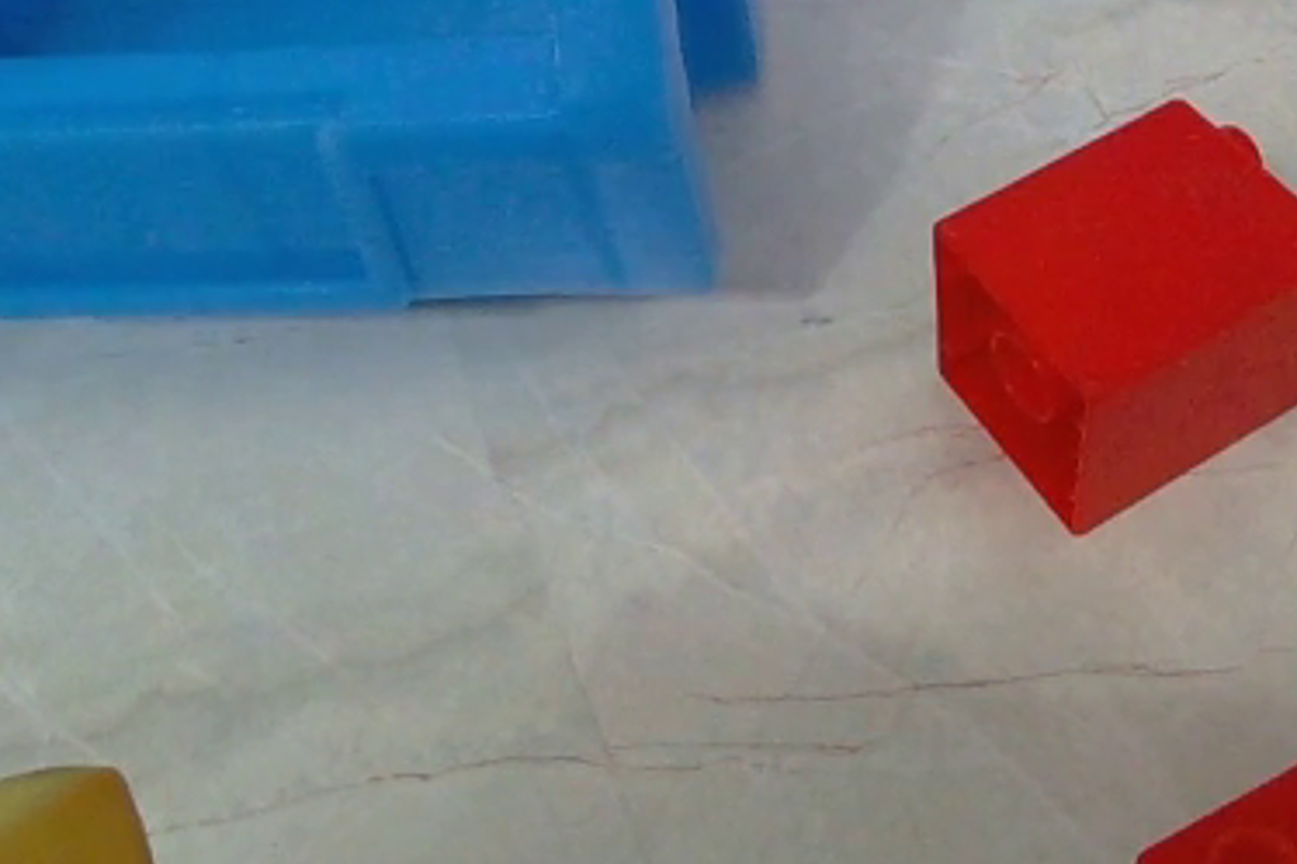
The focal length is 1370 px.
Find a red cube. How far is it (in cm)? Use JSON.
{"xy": [1142, 310], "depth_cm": 15.6}
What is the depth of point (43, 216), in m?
0.17
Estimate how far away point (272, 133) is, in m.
0.15
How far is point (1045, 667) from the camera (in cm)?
16.3
